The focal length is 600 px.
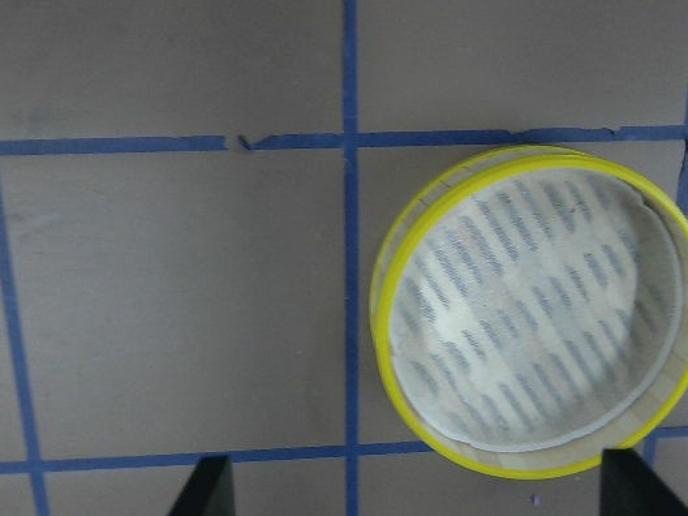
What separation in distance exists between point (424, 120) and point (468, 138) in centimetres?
3.4

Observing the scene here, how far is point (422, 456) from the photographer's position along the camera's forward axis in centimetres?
48.2

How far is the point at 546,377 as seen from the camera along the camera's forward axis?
443 mm

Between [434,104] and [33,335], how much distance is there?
0.326 metres

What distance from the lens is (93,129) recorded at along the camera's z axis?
401 mm

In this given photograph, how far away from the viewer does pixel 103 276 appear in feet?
1.412

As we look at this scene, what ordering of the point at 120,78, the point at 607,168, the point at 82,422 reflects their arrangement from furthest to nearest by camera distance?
1. the point at 82,422
2. the point at 120,78
3. the point at 607,168

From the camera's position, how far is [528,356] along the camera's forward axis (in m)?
0.439

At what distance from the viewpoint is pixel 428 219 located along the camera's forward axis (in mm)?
364

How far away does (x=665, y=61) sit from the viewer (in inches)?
15.63

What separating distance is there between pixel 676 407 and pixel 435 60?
336mm

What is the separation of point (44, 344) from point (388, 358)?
24.9cm

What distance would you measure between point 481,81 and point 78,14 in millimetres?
262

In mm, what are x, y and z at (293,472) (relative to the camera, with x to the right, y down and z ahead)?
(-39, 168, 480)

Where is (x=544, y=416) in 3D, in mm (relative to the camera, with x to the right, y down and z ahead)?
(150, 119, 449)

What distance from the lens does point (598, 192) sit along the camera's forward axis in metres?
0.404

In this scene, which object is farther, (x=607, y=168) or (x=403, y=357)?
(x=403, y=357)

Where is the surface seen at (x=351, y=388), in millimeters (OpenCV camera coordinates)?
(6, 100, 463)

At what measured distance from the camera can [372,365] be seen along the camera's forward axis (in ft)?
1.507

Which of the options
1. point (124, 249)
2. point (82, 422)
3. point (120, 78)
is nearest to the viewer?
point (120, 78)

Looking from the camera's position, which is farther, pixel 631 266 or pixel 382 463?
pixel 382 463

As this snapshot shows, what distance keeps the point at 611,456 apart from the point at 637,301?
32.9cm

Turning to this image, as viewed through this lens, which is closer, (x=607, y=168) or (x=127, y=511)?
(x=607, y=168)
